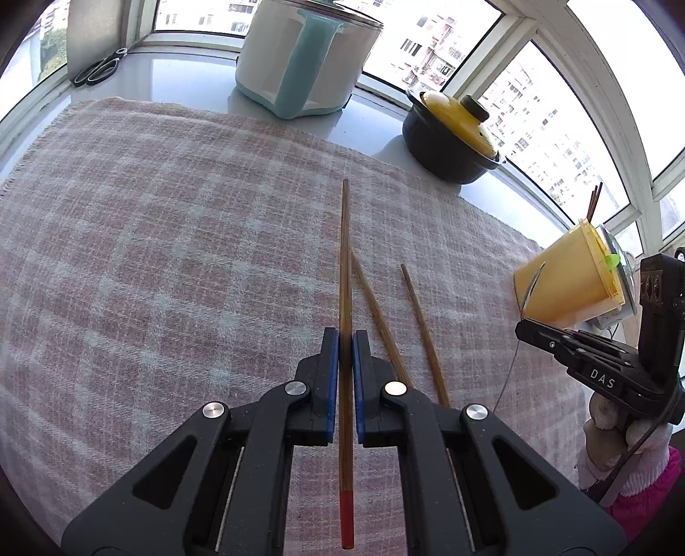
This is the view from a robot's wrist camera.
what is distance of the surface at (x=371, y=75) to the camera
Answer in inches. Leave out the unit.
16.3

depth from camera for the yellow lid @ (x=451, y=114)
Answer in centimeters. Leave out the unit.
28.9

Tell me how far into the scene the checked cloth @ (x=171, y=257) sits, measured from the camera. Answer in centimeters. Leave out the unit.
15.8

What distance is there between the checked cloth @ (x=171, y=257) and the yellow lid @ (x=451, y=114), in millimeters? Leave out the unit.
358

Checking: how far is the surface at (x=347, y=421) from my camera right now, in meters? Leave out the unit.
0.101

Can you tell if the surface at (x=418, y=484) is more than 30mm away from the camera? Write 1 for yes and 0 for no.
1

